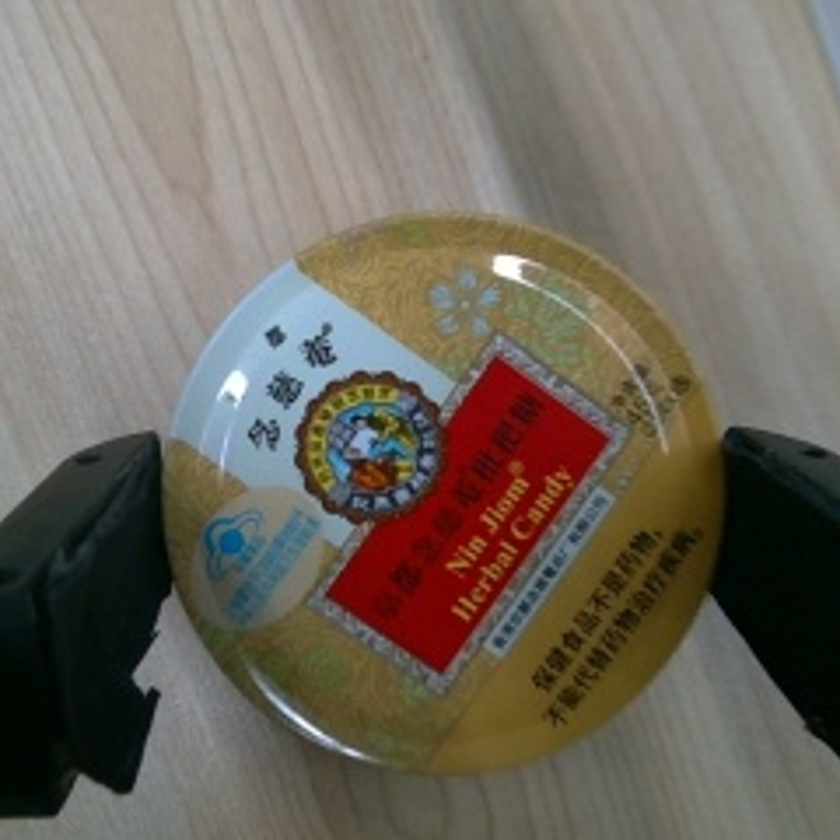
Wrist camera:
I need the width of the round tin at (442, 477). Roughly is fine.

~6 cm.

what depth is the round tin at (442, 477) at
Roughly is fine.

~8 cm.

